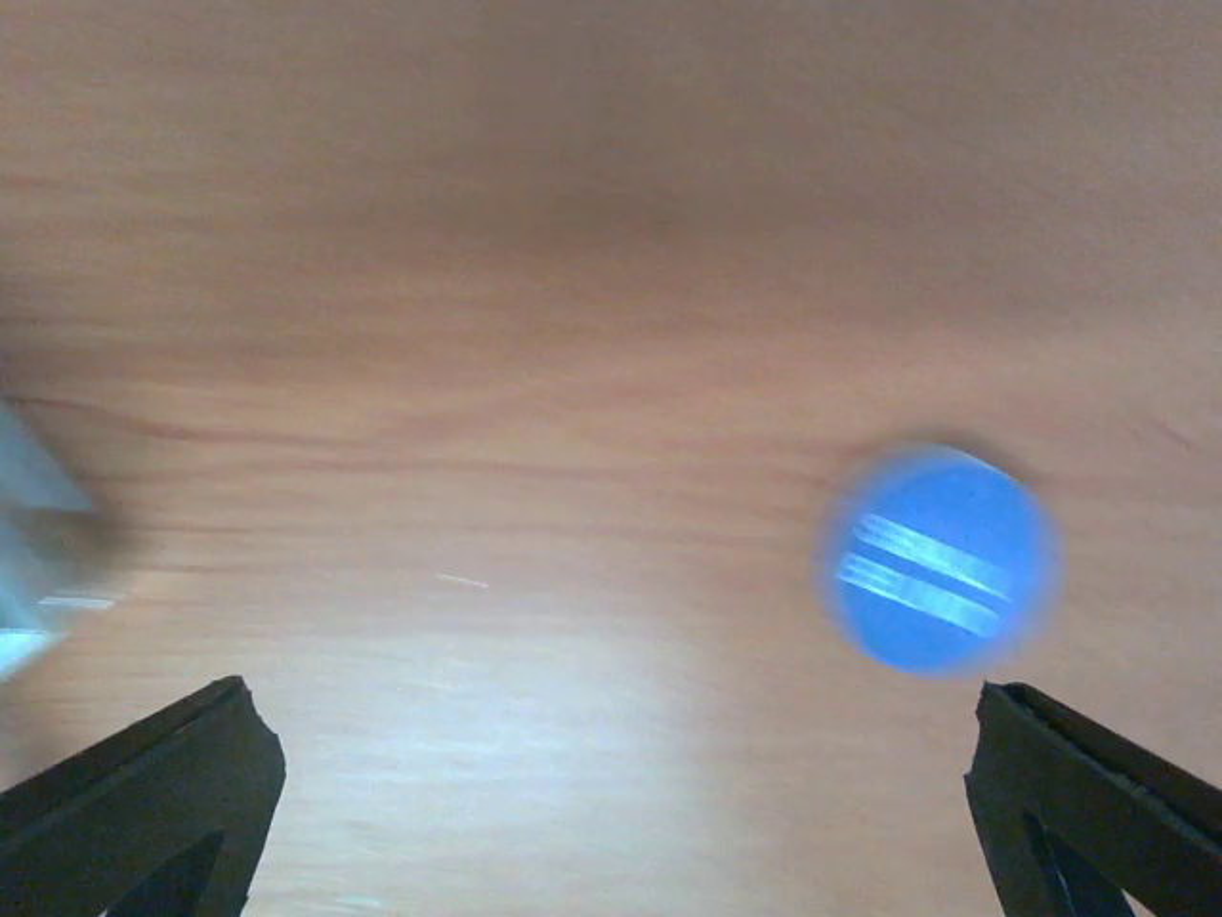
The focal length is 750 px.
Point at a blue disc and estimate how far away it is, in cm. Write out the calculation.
Location: (940, 562)
Edge pixels: (893, 665), (980, 461)
Span in pixels = √((980 − 893)² + (665 − 461)²) = 222 px
Real span ≈ 4.8 cm
Depth = focal length × real span ÷ span in pixels = 750 × 4.8 ÷ 222 = 16.2 cm
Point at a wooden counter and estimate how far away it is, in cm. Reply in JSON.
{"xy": [480, 287], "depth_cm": 14.8}
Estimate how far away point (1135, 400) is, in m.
0.165
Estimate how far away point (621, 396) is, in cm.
15.5
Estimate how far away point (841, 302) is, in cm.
15.5
